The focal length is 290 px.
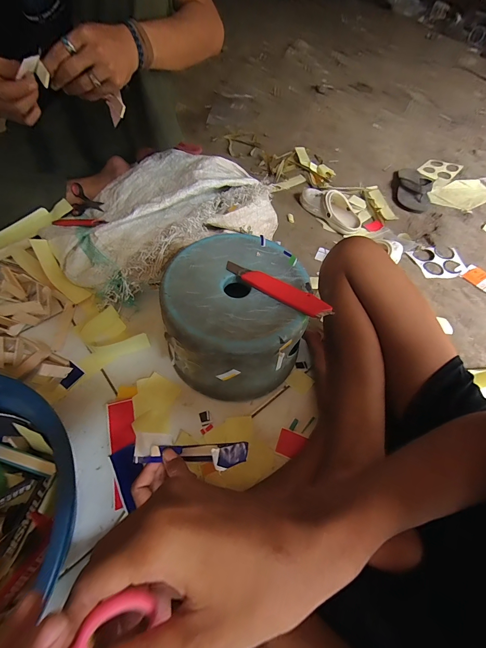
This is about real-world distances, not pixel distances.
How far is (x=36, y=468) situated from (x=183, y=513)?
385mm

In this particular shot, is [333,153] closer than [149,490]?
No

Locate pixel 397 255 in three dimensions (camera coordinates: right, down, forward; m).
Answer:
(0.436, -0.195, 0.832)

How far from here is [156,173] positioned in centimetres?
67.5

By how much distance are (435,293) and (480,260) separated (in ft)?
0.71

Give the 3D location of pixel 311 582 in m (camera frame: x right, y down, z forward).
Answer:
(0.035, 0.131, 0.149)

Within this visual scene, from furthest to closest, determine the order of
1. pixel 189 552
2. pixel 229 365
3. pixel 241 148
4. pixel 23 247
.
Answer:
pixel 241 148 → pixel 23 247 → pixel 229 365 → pixel 189 552

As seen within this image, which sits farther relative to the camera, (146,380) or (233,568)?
(146,380)

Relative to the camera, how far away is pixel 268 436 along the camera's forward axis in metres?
0.48

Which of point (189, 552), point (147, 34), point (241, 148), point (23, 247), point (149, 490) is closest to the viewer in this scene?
point (189, 552)

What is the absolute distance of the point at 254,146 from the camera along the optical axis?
1262 mm

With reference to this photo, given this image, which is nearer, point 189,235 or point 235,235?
point 235,235

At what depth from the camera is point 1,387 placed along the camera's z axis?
1.245 ft

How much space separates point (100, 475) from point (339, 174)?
122.1 cm

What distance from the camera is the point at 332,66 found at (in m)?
1.69

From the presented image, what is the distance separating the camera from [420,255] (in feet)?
2.90

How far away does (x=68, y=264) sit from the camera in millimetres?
572

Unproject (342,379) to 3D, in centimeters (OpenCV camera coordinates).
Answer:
(16.1, 9.0, 48.0)

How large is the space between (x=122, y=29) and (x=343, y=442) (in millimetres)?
692

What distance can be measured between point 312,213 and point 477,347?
62.5cm

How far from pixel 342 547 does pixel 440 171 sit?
56.10 inches

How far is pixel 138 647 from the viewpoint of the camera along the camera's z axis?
0.458 feet

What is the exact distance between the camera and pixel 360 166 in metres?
1.21
